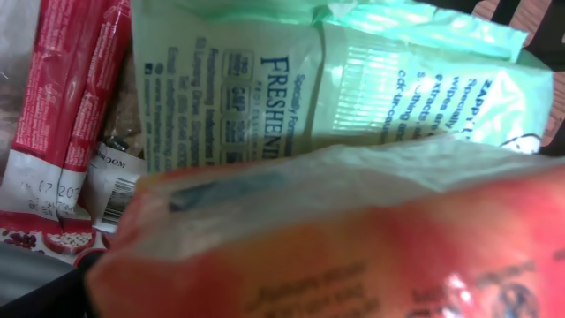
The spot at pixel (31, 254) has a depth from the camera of 15.0 centimeters.
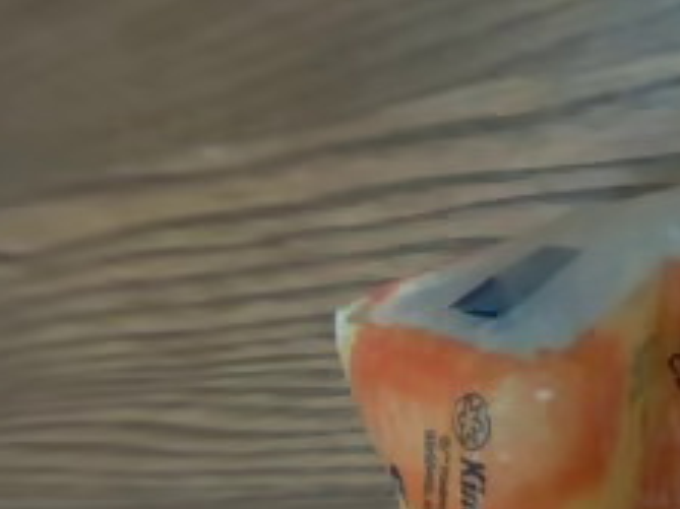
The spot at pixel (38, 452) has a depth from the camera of 23.8 centimeters.
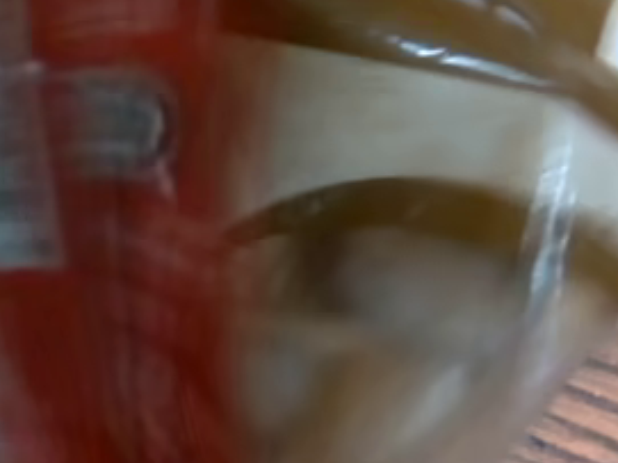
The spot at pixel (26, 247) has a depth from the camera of 10.4 centimeters.
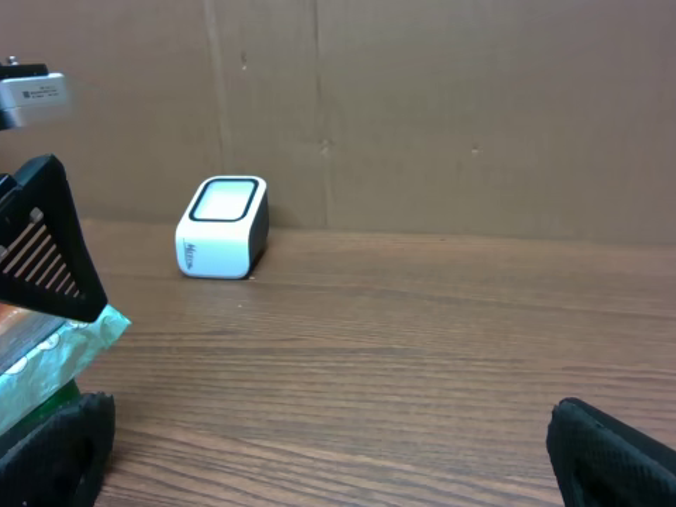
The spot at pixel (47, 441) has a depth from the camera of 7.4 centimeters.
